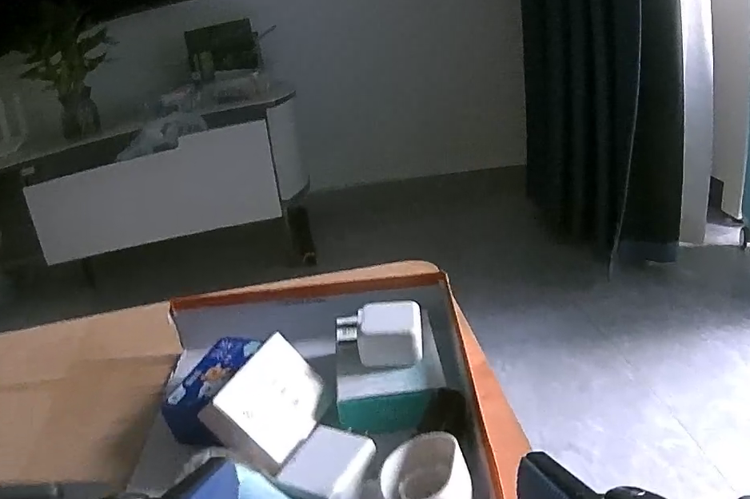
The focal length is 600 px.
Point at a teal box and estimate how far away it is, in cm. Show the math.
Position in the image: (374, 398)
Edges: (337, 397), (440, 363)
Span in the image = √((440 - 337)² + (397 - 363)²) = 108 px
Actual span ≈ 7.0 cm
Depth = focal length · actual span / span in the image = 600 · 7.0 / 108 = 38.9 cm
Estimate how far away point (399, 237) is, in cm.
159.6
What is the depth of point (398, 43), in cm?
153.5
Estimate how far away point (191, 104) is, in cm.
133.1
